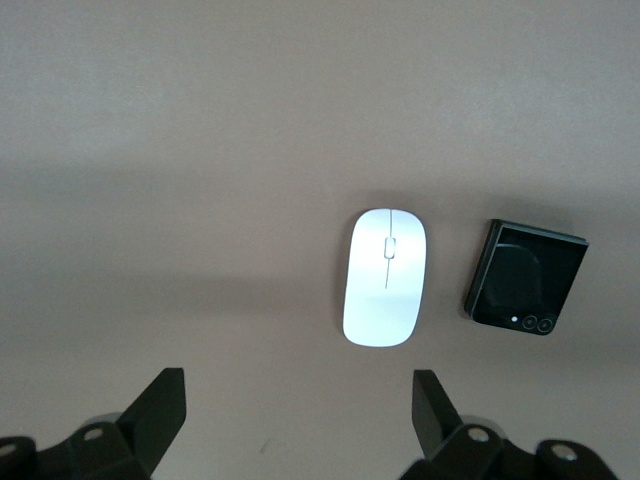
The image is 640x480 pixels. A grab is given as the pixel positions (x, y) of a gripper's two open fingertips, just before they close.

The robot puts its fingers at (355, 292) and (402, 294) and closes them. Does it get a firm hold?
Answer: No

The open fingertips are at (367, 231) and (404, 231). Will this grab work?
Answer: No

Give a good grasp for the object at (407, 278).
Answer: [[330, 274], [429, 280]]

